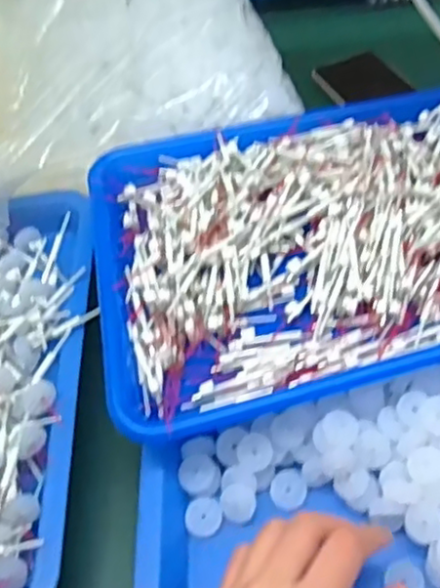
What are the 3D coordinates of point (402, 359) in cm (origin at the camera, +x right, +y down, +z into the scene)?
(11.3, 4.0, 41.2)

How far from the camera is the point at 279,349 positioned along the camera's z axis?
1.405 feet

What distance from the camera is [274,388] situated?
0.414 m

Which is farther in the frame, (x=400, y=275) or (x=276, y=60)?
(x=276, y=60)

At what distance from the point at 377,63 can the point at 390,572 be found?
0.486 m

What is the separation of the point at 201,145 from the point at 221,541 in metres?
0.288

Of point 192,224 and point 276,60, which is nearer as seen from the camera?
point 192,224

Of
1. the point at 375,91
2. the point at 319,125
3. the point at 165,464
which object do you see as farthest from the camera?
the point at 375,91

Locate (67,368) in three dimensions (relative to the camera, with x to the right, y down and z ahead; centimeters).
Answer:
(-10.0, 4.8, 46.2)

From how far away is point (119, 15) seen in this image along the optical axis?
57.0cm

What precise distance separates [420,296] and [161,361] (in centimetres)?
17.1

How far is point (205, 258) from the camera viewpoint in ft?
1.471

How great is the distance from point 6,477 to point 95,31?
36.9 centimetres

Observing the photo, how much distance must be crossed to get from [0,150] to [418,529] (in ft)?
1.320

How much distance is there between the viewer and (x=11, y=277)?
1.760 feet

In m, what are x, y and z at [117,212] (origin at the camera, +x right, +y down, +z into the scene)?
(-0.075, -0.061, 0.495)

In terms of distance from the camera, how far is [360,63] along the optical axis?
2.196ft

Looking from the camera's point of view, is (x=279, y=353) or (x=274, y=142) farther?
(x=274, y=142)

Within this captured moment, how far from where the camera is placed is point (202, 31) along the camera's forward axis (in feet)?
1.811

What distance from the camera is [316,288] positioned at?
1.444 ft

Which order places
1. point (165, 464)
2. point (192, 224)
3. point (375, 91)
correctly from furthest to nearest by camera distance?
point (375, 91), point (192, 224), point (165, 464)

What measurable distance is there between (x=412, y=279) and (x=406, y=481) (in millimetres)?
125

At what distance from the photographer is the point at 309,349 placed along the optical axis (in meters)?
0.417
